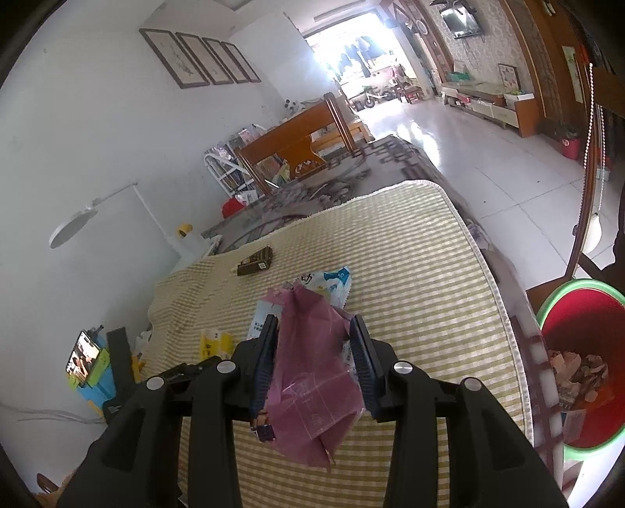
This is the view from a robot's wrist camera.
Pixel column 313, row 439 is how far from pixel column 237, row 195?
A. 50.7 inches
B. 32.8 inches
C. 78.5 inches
A
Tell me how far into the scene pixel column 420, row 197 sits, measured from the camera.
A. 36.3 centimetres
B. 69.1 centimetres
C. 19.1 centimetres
A
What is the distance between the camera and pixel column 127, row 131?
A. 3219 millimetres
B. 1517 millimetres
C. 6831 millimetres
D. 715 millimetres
D
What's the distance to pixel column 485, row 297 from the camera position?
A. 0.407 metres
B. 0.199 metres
B
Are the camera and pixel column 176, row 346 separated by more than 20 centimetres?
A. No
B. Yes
B
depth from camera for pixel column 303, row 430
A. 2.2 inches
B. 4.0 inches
B
